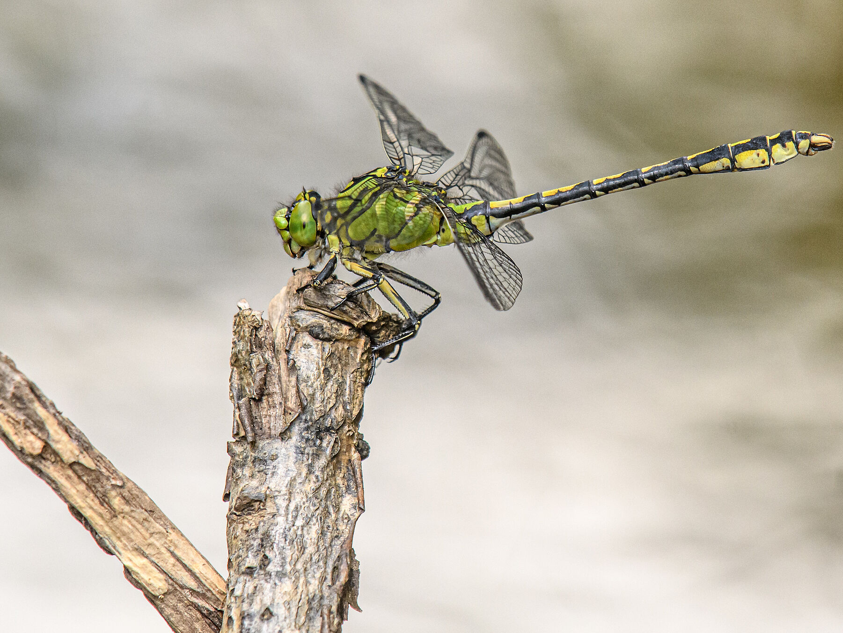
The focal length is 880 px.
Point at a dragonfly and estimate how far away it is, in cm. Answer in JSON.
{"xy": [463, 209], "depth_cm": 8.7}
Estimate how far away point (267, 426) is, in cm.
6.8
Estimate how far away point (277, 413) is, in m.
0.07
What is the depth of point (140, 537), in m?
0.06
